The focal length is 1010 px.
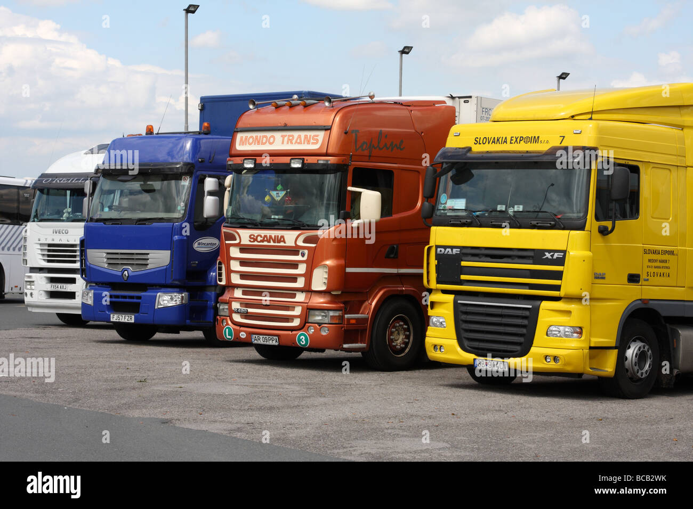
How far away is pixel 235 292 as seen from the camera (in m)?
15.0

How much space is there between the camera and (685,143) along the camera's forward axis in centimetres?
1284

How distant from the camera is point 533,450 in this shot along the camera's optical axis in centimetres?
873

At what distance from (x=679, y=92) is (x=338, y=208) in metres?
4.73

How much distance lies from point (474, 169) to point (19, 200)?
1989cm

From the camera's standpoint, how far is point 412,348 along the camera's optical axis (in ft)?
49.1

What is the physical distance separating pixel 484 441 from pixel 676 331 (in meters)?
4.65

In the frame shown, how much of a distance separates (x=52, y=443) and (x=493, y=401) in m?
5.38

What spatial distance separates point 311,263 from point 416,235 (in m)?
1.85

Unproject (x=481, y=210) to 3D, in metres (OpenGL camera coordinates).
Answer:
(1.65, 0.54, -12.36)

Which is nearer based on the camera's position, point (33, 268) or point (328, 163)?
point (328, 163)

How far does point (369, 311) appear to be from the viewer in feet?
46.9

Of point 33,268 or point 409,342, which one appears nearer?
point 409,342

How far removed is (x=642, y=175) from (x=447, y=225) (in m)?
2.43

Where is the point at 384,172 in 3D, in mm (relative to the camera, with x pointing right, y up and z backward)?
(542, 1181, -14570)

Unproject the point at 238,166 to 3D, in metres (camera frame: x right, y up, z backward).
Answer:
(-1.61, 1.31, -15.03)

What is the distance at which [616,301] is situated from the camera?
39.2ft

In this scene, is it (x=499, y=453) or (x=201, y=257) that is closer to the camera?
(x=499, y=453)

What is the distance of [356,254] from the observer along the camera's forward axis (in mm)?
14109

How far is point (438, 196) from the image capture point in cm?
1288

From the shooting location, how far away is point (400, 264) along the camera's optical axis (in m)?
14.8
